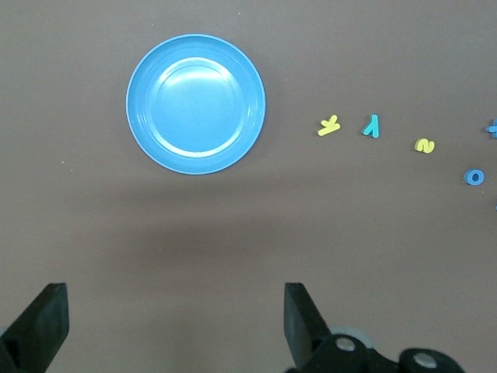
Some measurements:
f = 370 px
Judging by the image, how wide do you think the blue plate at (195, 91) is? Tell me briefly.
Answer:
The width of the blue plate at (195, 91) is 19.6 centimetres.
